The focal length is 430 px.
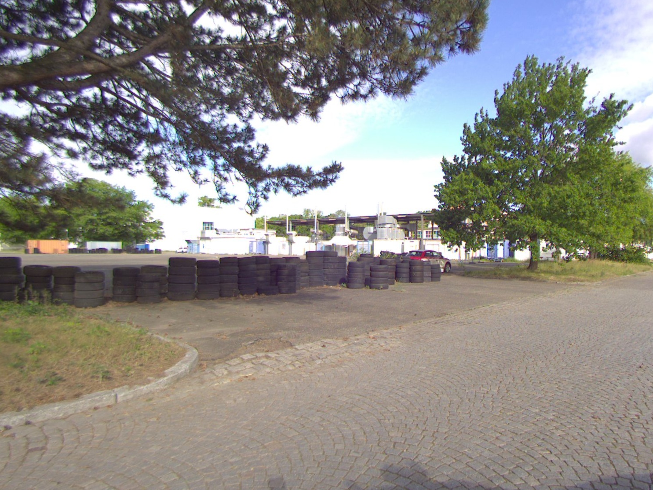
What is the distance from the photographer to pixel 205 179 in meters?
8.99

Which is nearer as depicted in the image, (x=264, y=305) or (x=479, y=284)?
(x=264, y=305)

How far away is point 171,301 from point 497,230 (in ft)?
57.7

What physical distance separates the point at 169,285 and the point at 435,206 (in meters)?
18.6

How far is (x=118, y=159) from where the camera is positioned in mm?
13292

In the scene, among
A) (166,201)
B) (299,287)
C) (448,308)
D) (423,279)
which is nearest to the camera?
(166,201)

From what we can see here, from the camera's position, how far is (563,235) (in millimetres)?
19704

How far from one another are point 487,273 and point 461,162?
23.9ft

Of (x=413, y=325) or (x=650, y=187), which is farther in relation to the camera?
(x=650, y=187)

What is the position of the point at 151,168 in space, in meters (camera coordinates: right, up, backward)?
(-3.30, 1.40, -8.45)

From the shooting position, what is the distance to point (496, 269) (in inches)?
936

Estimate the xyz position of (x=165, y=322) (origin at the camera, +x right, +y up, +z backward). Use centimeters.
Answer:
(-304, -142, -844)

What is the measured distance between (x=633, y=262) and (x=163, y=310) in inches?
1579

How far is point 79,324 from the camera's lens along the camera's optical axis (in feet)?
22.1

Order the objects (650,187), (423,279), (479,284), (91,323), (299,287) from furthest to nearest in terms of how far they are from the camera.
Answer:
(650,187) > (423,279) > (479,284) > (299,287) > (91,323)

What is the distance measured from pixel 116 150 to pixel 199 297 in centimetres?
453

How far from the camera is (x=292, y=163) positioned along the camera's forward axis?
9724 mm

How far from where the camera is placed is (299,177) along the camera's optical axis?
32.7ft

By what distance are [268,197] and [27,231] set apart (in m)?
6.68

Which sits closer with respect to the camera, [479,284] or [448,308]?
[448,308]

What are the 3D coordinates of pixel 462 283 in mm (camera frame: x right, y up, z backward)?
(5515, -1509, -17208)

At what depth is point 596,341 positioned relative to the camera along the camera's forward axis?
6.65 m

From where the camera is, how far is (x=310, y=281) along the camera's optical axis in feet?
52.7
